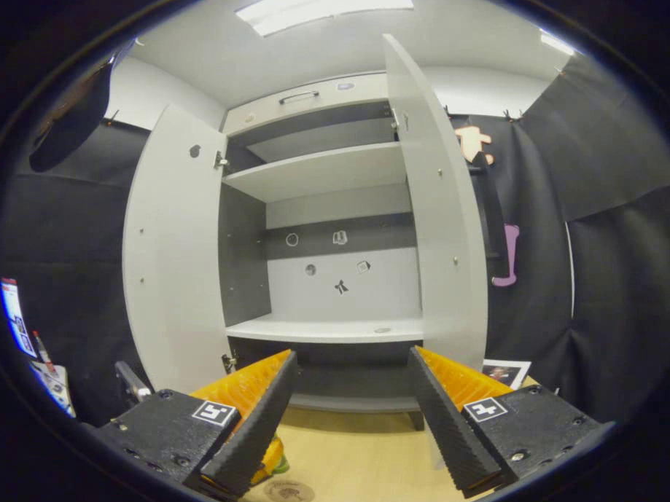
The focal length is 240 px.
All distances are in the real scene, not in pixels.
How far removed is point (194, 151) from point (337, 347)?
2.581 feet

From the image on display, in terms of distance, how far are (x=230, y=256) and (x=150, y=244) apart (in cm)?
26.8

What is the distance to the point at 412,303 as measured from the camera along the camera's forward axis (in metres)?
0.70

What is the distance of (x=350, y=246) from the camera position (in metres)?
0.75

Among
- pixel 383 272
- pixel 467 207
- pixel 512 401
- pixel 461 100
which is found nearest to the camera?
pixel 512 401

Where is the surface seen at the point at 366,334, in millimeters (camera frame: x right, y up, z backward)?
(62, -190, -434)

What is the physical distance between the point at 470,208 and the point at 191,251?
50.8cm

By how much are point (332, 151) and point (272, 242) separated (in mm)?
446

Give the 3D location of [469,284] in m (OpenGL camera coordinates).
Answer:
(0.105, -0.029, -0.158)

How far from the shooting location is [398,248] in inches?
28.13

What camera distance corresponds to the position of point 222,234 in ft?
1.82

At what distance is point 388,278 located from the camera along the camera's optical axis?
719mm

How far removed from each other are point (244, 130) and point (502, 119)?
3.949 feet

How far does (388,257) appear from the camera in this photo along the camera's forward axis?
0.72 m

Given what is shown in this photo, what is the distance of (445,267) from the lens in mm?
232

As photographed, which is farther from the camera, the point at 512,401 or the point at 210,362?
the point at 210,362

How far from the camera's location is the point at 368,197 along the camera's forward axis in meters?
0.74

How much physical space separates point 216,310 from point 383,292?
49.7cm

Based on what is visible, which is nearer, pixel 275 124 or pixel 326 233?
pixel 275 124

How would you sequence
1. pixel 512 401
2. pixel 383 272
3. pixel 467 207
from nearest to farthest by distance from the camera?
pixel 512 401, pixel 467 207, pixel 383 272

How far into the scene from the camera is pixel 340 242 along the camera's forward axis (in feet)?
2.49

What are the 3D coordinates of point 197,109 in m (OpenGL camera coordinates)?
(-0.365, 0.425, -0.420)
